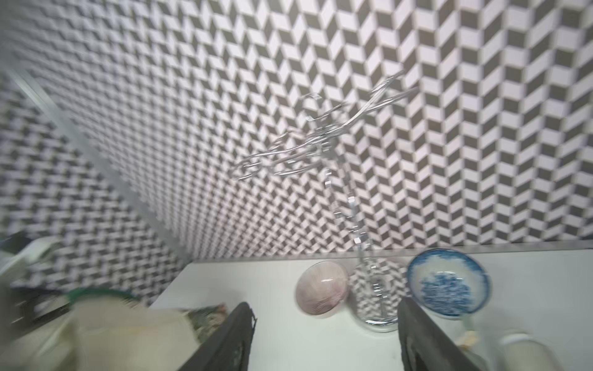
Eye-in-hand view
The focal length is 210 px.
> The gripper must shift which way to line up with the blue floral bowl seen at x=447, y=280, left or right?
right
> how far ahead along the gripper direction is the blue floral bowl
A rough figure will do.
22cm
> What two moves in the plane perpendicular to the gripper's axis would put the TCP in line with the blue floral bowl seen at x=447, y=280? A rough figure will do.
right: 27cm; down: 23cm
